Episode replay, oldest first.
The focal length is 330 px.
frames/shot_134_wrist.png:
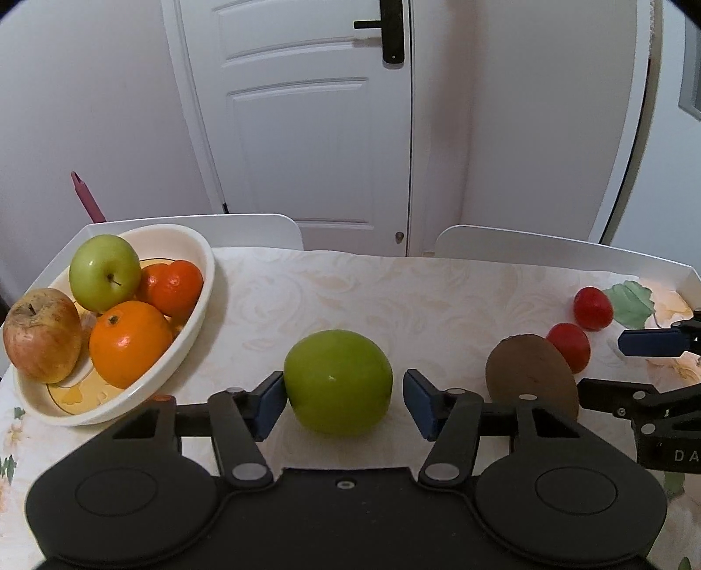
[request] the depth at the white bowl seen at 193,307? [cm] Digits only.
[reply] 19.6
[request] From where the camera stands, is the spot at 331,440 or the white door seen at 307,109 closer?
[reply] spot at 331,440
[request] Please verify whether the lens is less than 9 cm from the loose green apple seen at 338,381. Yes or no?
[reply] no
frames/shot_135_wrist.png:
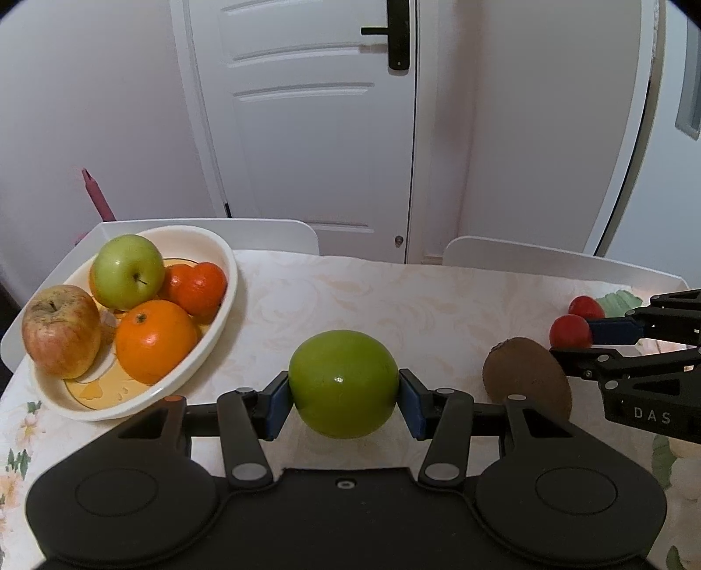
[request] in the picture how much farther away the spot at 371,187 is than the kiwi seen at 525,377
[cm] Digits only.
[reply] 99.4
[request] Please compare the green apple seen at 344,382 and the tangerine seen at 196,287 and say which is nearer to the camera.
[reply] green apple
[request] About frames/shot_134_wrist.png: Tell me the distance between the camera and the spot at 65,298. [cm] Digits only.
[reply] 17.7
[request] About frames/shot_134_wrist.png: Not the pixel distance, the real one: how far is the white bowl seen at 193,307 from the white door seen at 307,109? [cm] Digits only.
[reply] 100.1
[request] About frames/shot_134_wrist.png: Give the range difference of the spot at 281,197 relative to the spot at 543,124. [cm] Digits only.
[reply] 87.1
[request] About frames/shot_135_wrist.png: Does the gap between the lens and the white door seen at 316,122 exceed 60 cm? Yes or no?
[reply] yes
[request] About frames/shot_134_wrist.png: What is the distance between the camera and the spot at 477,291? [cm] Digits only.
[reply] 22.5
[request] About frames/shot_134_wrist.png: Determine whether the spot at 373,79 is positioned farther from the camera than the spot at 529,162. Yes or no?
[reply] yes
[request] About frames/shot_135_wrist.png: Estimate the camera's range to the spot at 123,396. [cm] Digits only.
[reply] 18.4
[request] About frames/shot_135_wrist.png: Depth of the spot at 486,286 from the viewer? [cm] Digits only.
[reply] 25.0
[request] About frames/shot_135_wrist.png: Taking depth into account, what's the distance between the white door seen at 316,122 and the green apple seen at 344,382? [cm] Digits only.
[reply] 109.4
